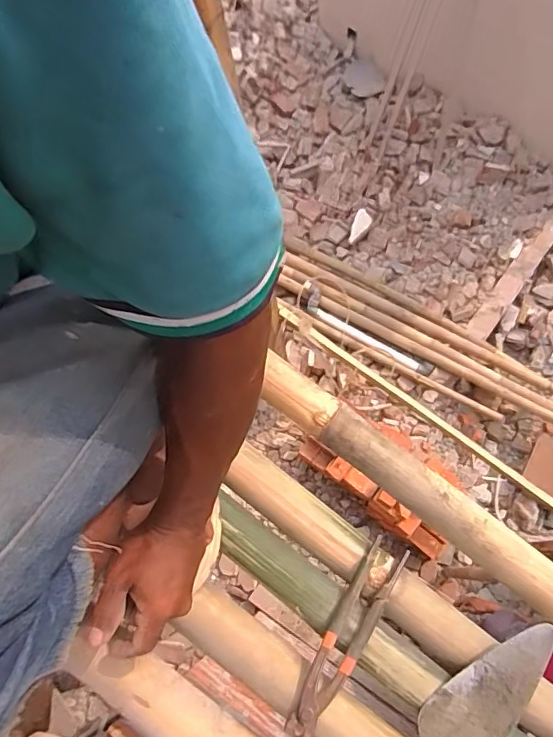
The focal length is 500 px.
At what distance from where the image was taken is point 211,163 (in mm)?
197

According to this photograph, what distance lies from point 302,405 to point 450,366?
2.180 meters

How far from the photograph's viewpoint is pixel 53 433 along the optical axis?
0.261 meters

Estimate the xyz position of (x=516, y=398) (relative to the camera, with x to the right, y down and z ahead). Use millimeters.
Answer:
(1242, 171, 2452)

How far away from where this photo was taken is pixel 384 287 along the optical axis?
2.811 metres

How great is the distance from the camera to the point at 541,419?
2520mm

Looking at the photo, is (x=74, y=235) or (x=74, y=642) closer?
(x=74, y=235)

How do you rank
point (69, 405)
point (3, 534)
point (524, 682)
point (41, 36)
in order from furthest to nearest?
point (524, 682)
point (69, 405)
point (3, 534)
point (41, 36)

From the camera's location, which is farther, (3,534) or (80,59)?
(3,534)

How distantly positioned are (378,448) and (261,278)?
35.2cm

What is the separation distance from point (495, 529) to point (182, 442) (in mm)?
368

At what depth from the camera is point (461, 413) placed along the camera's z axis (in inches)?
102.32

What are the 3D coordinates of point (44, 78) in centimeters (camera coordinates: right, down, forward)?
(-5.9, -7.2, 16.0)

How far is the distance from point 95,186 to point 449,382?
2.629m

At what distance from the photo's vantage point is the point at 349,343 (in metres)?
2.668

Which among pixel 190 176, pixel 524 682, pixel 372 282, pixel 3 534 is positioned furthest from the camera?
pixel 372 282

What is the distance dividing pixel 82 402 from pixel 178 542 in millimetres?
220

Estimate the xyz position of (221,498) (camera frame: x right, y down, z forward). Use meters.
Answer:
(-0.057, 0.151, 0.554)

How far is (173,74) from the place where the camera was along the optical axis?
16.5 cm

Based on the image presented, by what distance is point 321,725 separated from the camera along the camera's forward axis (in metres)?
0.444

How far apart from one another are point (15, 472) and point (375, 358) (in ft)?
8.178

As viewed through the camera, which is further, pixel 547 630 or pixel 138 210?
pixel 547 630

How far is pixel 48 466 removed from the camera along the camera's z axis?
0.819 ft
